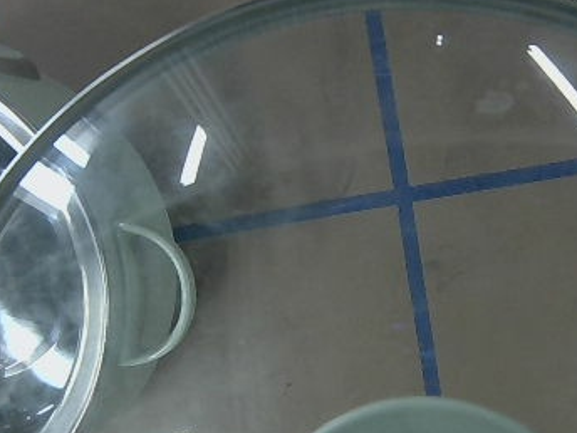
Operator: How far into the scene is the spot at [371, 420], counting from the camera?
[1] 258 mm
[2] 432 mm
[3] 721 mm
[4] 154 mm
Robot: 4
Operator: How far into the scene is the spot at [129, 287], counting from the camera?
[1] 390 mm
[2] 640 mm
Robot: 1
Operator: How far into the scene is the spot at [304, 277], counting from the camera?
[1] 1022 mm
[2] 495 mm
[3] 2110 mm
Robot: 2
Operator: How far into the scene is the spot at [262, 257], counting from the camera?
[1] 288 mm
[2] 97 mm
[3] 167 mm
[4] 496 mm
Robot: 4
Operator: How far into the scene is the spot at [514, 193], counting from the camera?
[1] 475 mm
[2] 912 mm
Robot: 1
